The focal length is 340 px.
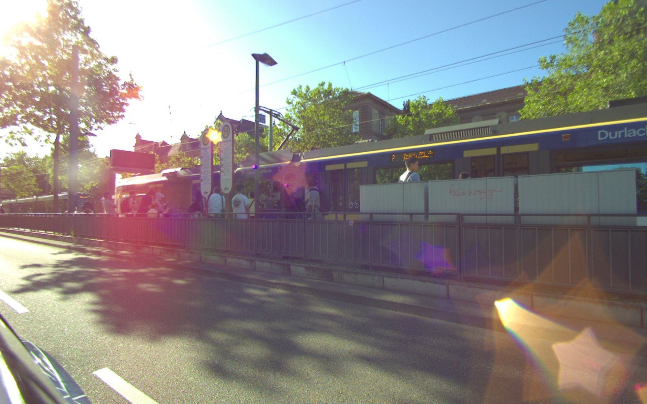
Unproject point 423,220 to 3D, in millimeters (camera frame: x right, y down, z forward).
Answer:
(1607, 289, 5143)

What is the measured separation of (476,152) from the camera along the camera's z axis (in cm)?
801

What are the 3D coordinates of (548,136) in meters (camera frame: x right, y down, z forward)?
(4.88, -1.33, 7.15)

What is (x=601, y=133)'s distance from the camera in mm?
6652

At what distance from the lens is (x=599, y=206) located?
12.6 ft

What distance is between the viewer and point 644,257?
359 cm

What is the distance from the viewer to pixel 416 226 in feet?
16.7

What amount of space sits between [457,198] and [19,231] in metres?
25.5

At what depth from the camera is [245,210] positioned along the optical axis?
8.68 metres

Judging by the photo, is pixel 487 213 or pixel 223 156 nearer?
pixel 487 213

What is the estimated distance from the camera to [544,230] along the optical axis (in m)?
4.10

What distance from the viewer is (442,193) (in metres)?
4.94

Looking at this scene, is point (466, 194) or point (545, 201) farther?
point (466, 194)

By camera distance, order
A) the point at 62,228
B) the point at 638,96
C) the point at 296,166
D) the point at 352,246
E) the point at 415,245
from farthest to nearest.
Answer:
the point at 62,228, the point at 296,166, the point at 638,96, the point at 352,246, the point at 415,245

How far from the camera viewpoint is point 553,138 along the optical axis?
23.4ft

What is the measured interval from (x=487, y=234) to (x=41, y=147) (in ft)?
80.0

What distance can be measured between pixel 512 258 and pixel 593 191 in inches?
45.8

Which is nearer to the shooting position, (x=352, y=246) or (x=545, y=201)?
(x=545, y=201)

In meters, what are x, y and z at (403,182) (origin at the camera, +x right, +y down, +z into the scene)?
(1.57, -0.33, 6.18)

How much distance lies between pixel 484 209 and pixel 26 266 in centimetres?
1136

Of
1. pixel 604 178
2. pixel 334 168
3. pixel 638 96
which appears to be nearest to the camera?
pixel 604 178

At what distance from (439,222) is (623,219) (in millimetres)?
1986

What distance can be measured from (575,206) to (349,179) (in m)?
9.15
